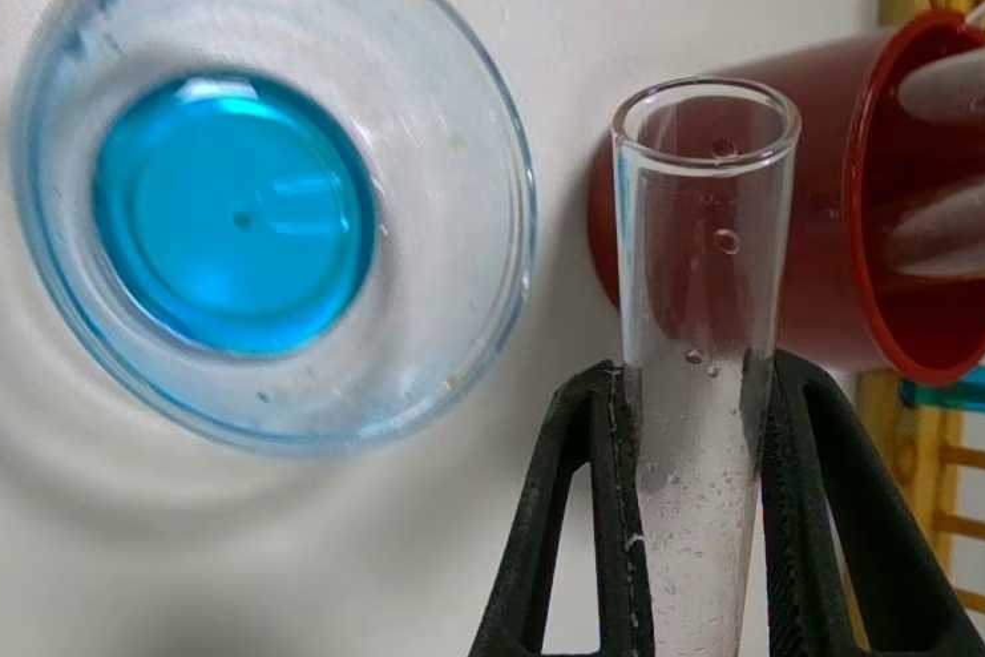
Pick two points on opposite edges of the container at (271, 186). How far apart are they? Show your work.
Real span ≈ 11.0 cm
Edge pixels: (16, 194), (533, 194)
Span in pixels = 533 − 16 = 517 px
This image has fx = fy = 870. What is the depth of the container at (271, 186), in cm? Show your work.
Distance from the camera = focal length × real span ÷ span in pixels = 870 × 11.0 ÷ 517 = 18.5 cm
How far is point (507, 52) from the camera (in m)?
0.214
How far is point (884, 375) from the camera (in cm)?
32.7
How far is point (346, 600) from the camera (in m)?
0.202
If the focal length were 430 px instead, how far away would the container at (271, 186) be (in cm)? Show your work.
Distance from the camera = focal length × real span ÷ span in pixels = 430 × 11.0 ÷ 517 = 9.1 cm
